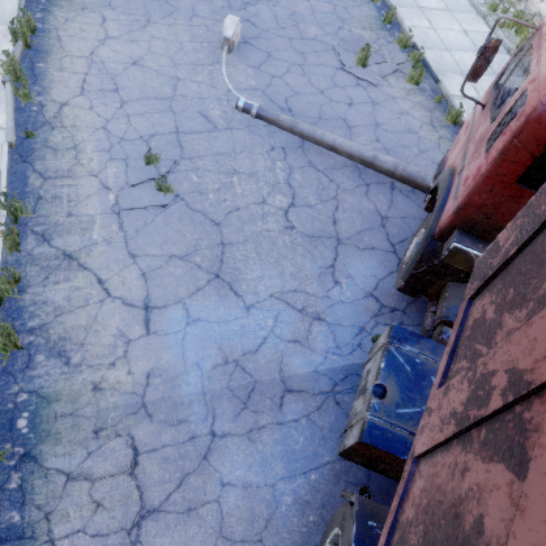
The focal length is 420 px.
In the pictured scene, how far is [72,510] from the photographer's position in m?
4.45

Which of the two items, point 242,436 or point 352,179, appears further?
point 352,179

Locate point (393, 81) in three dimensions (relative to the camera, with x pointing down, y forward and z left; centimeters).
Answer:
(-446, 1004, -288)

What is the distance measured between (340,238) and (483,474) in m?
5.56

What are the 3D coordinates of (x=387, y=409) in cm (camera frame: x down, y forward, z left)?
(136, 399, -114)

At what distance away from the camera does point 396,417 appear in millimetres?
3956

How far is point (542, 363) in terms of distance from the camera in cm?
165

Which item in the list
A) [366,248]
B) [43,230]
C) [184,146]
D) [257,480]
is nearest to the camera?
[257,480]

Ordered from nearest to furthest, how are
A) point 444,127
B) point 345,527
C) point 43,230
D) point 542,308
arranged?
point 542,308
point 345,527
point 43,230
point 444,127

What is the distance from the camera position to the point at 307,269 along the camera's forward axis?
666 centimetres

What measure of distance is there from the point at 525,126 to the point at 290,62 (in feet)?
23.6

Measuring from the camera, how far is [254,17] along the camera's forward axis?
1055 centimetres

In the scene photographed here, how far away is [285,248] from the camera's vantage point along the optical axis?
683cm

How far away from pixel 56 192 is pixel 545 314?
6.88 metres

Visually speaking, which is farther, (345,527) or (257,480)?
(257,480)

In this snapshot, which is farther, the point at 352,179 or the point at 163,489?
the point at 352,179

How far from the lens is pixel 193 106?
8409mm

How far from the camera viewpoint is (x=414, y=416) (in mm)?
3992

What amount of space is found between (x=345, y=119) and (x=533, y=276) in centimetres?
754

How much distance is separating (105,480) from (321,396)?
9.08ft

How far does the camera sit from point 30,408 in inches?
196

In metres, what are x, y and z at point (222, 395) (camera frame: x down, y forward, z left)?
(1.60, 5.36, 0.64)

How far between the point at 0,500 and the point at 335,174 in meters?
6.87
